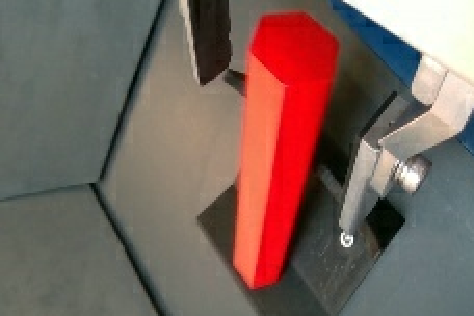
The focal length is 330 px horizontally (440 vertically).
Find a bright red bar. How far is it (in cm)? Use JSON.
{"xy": [292, 57], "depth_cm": 13.4}
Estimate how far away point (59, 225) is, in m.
0.387
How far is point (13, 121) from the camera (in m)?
0.359
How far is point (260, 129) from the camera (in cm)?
15.1
